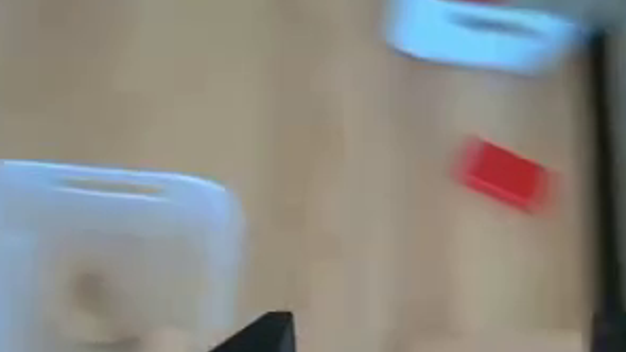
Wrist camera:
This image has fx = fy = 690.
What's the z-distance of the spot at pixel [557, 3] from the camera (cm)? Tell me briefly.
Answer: The spot at pixel [557, 3] lies at roughly 51.6 cm from the camera.
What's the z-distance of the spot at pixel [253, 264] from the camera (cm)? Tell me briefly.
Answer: The spot at pixel [253, 264] lies at roughly 44.9 cm from the camera.
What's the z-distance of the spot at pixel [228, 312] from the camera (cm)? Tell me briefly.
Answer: The spot at pixel [228, 312] lies at roughly 43.6 cm from the camera.
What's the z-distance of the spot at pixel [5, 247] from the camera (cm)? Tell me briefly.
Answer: The spot at pixel [5, 247] lies at roughly 42.4 cm from the camera.
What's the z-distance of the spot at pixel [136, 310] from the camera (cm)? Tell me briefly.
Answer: The spot at pixel [136, 310] lies at roughly 43.1 cm from the camera.
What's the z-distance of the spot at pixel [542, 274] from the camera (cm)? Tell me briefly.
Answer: The spot at pixel [542, 274] lies at roughly 46.2 cm from the camera.
